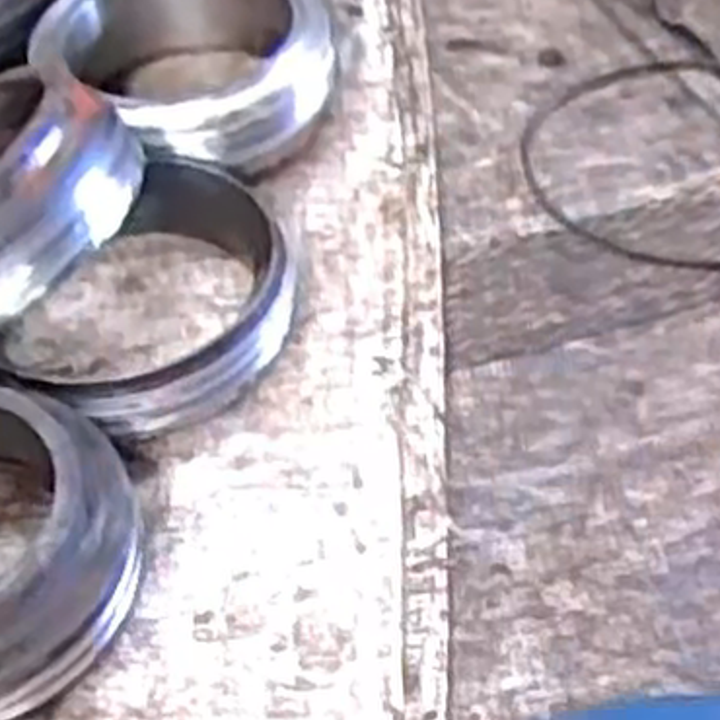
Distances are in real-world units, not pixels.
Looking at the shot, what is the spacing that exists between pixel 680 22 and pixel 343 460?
0.358m

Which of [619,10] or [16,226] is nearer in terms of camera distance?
[16,226]

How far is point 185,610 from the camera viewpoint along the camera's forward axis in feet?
1.834

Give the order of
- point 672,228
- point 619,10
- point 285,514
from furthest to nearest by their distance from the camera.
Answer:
point 619,10
point 672,228
point 285,514

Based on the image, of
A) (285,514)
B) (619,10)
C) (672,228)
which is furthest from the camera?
(619,10)

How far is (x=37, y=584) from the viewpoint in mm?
522

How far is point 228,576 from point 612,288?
233 mm

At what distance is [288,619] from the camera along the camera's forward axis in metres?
0.551

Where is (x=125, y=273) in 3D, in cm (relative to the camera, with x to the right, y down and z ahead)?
(-11.5, -4.2, 70.1)

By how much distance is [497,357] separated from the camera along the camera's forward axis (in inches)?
25.44

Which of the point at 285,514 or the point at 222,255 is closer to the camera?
the point at 285,514

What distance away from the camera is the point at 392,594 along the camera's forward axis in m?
0.553

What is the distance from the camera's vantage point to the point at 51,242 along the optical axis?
24.04 inches

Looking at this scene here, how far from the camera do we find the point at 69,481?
0.544m

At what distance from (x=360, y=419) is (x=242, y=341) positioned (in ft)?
0.201

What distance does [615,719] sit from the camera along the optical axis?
1.021ft

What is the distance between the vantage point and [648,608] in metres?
0.546

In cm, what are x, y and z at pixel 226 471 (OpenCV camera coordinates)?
(-5.7, 4.8, 60.6)

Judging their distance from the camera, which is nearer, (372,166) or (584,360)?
(584,360)

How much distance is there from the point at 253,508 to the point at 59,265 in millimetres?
136

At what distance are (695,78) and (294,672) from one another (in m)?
0.407

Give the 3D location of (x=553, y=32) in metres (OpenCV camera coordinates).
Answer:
(0.106, -0.179, 0.811)

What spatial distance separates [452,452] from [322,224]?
0.529 feet
